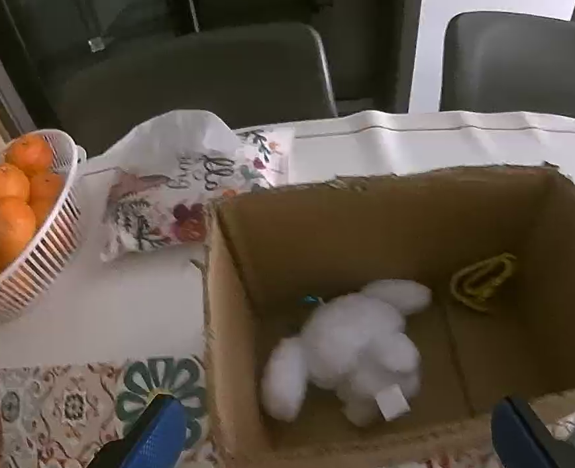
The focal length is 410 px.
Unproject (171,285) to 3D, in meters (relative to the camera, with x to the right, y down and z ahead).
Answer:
(-0.115, 0.048, 0.389)

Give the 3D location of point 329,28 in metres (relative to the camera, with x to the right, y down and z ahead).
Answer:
(0.141, -0.814, 1.453)

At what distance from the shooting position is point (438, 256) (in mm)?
294

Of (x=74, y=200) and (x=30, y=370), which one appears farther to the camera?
(x=74, y=200)

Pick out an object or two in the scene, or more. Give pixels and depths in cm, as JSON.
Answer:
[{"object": "white plush rabbit", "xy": [351, 347], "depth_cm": 25.9}, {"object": "floral pouch", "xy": [177, 195], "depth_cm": 38.2}]

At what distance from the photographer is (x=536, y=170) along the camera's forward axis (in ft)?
0.762

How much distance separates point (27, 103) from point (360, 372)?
1.742m

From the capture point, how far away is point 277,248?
0.275 m

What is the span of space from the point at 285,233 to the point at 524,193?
16.6 cm

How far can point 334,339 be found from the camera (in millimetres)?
264

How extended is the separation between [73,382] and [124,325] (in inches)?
3.08

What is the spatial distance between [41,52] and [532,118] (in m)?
1.596

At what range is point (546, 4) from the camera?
1.067 meters

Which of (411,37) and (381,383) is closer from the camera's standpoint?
(381,383)

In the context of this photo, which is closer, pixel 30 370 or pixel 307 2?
pixel 30 370

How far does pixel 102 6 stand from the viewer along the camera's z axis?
3.804 ft

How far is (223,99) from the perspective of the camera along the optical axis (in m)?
0.506

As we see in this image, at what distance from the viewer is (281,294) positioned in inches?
12.53
